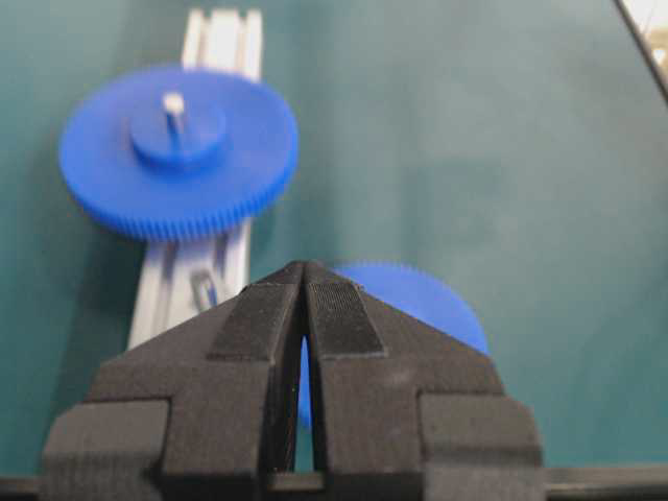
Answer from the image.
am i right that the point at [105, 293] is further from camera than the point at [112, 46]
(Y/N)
N

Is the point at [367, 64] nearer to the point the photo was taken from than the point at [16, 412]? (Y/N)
N

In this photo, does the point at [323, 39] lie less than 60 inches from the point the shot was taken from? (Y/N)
Y

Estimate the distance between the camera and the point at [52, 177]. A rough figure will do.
Around 19 inches

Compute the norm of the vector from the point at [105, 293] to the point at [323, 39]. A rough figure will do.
Around 12 inches

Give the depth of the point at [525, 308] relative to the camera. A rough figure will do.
Around 17 inches

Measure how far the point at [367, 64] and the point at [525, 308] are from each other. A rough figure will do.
Around 10 inches

